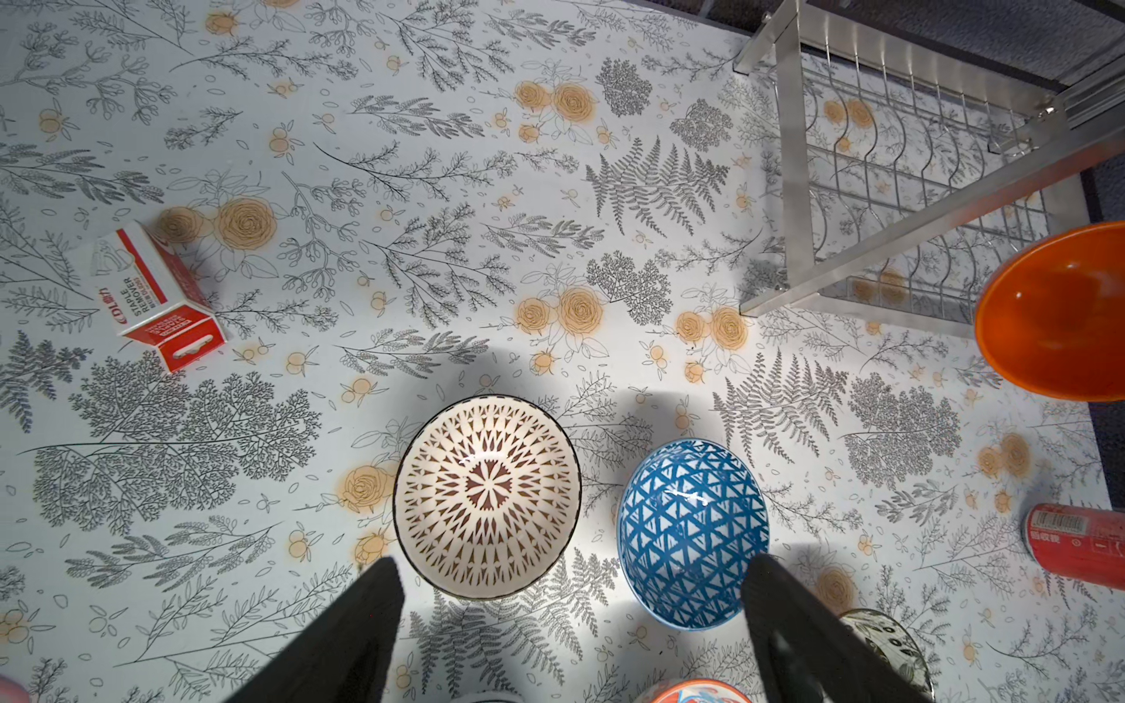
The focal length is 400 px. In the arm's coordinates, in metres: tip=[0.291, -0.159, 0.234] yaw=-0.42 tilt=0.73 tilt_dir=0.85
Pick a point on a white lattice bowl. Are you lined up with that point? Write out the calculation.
White lattice bowl: pixel (488, 497)
Spot straight below the gripper: (495, 487)
Error right in the image ~ -0.005 m
Error up in the image ~ -0.007 m
Image right, in the arm's axes = (cos(yaw), sin(yaw)) = (cos(-0.42), sin(-0.42)) = (0.913, -0.408)
Image up, in the arm's axes = (-sin(yaw), cos(yaw)) = (0.408, 0.913)
Move = error right * image right + error up * image up = -0.005 * (0.913, -0.408) + (-0.007) * (0.408, 0.913) = (-0.007, -0.004) m
Goal = tip + move = (0.291, -0.159) + (-0.007, -0.004) = (0.284, -0.163) m
Length of the move = sqrt((-0.007)**2 + (-0.004)**2) = 0.008 m
Lined up (within 0.02 m)? 0.008 < 0.02, so yes
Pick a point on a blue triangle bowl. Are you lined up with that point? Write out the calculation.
Blue triangle bowl: pixel (692, 533)
Spot straight below the gripper: (495, 487)
Error right in the image ~ 0.158 m
Error up in the image ~ -0.037 m
Image right, in the arm's axes = (cos(yaw), sin(yaw)) = (cos(-0.42), sin(-0.42)) = (0.913, -0.408)
Image up, in the arm's axes = (-sin(yaw), cos(yaw)) = (0.408, 0.913)
Move = error right * image right + error up * image up = 0.158 * (0.913, -0.408) + (-0.037) * (0.408, 0.913) = (0.129, -0.098) m
Goal = tip + move = (0.291, -0.159) + (0.129, -0.098) = (0.420, -0.257) m
Length of the move = sqrt(0.129**2 + (-0.098)**2) = 0.162 m
Lined up (within 0.02 m)? 0.162 >= 0.02, so no
